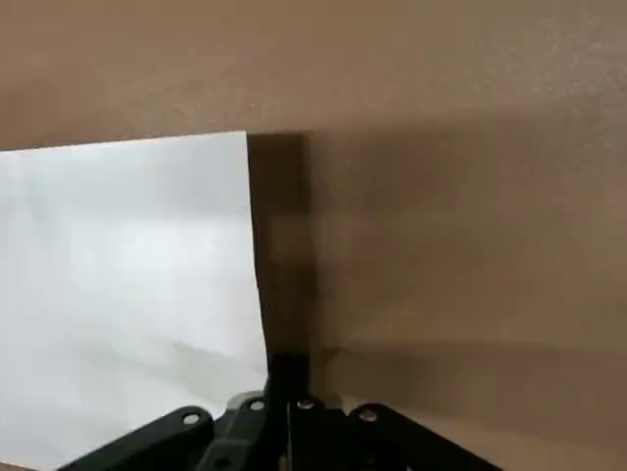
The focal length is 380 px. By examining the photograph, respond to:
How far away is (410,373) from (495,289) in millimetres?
46

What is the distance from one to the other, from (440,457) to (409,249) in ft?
0.22

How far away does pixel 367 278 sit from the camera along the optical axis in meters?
0.14

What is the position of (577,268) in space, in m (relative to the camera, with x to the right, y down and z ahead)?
(0.082, 0.010, 0.118)

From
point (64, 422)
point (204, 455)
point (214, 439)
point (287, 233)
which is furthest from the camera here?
point (64, 422)

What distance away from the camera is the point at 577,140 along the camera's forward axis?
0.11 metres

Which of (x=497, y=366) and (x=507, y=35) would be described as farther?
(x=497, y=366)

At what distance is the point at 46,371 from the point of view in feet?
0.74

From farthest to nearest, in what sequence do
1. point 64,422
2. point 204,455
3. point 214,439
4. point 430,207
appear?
point 64,422 → point 430,207 → point 214,439 → point 204,455

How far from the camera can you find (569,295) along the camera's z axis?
120mm

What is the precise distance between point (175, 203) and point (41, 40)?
95 millimetres

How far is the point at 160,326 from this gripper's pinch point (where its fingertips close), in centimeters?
7.2

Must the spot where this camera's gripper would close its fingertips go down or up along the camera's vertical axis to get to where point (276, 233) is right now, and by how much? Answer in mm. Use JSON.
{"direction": "up", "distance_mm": 56}

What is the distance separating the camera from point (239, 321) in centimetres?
16.2

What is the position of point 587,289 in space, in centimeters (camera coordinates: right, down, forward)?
(8.6, 1.7, 11.8)

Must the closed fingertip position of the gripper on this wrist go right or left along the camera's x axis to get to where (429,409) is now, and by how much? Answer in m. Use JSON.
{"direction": "right", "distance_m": 0.053}

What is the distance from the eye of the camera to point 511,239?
12.2 centimetres

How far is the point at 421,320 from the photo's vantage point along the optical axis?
139mm

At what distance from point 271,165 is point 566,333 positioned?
0.12 m

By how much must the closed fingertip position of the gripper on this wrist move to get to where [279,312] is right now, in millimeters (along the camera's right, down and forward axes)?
(-6, -23, 3)

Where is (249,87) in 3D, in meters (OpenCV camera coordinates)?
(-0.024, -0.055, 0.139)

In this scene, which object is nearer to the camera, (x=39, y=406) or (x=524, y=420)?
(x=524, y=420)

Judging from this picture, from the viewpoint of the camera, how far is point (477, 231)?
0.409ft

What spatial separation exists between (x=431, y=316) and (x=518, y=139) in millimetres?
66

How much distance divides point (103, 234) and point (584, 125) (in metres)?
0.19

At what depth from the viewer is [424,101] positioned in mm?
120
